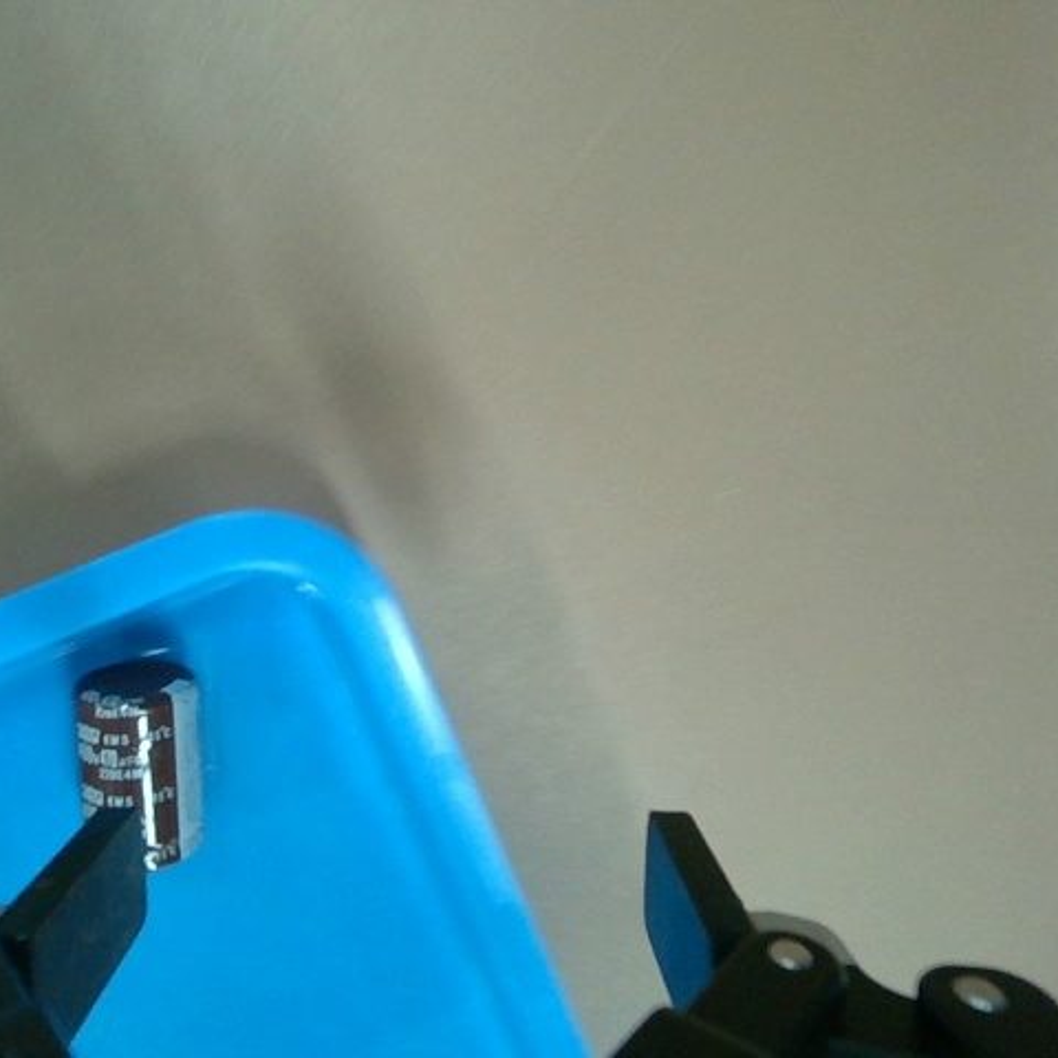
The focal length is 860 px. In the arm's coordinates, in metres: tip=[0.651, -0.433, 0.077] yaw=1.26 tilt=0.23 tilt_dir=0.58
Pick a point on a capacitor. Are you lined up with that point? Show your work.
Capacitor: at (139, 706)
Spot straight below the gripper: (363, 714)
Offset right in the image ~ -0.054 m
Offset up in the image ~ 0.013 m
Image right, in the arm's axes = (cos(yaw), sin(yaw)) = (cos(1.26), sin(1.26)) = (0.306, 0.952)
Image up, in the arm's axes = (-sin(yaw), cos(yaw)) = (-0.952, 0.306)
Move = offset right * image right + offset up * image up = -0.054 * (0.306, 0.952) + 0.013 * (-0.952, 0.306) = (-0.029, -0.047) m
New position = tip + move = (0.651, -0.433) + (-0.029, -0.047) = (0.622, -0.480) m
Length of the move = sqrt((-0.029)**2 + (-0.047)**2) = 0.055 m
Lined up (within 0.02 m)? 0.055 >= 0.02, so no
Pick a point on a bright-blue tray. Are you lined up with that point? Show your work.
Bright-blue tray: at (344, 915)
Spot straight below the gripper: (363, 714)
Offset right in the image ~ -0.008 m
Offset up in the image ~ -0.071 m
Image right, in the arm's axes = (cos(yaw), sin(yaw)) = (cos(1.26), sin(1.26)) = (0.306, 0.952)
Image up, in the arm's axes = (-sin(yaw), cos(yaw)) = (-0.952, 0.306)
Move = offset right * image right + offset up * image up = -0.008 * (0.306, 0.952) + (-0.071) * (-0.952, 0.306) = (0.065, -0.029) m
New position = tip + move = (0.651, -0.433) + (0.065, -0.029) = (0.716, -0.462) m
Length of the move = sqrt(0.065**2 + (-0.029)**2) = 0.071 m
Lined up (within 0.02 m)? 0.071 >= 0.02, so no
